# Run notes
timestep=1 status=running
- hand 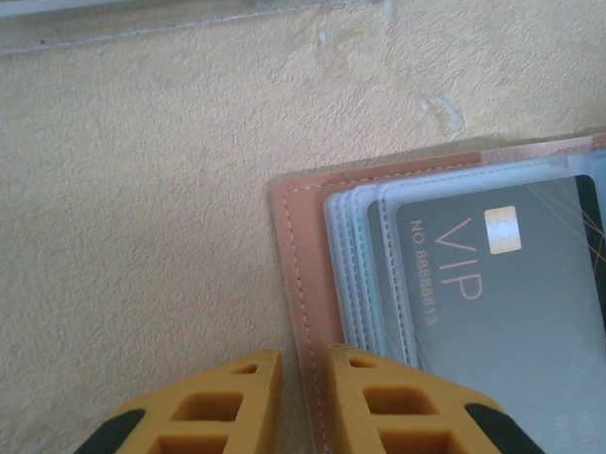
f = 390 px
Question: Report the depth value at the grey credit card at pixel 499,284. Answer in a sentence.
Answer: It's roughly 10.5 cm from the lens.

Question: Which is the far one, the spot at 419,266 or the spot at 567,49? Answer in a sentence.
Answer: The spot at 567,49, it's more distant.

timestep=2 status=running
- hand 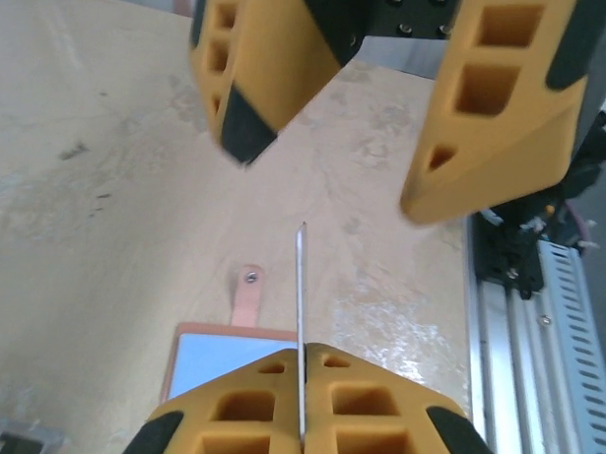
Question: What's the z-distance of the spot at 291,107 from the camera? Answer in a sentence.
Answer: Its depth is about 13.7 cm.

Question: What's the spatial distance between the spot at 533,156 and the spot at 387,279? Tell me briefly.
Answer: ~31.1 cm

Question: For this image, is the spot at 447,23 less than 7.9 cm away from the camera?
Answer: Nope

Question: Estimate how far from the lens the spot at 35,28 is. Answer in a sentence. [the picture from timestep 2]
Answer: That's 52.3 cm.

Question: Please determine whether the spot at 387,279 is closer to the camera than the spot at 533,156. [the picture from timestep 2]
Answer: Nope

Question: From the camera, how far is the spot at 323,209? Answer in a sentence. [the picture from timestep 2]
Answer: I'd estimate 41.6 cm.

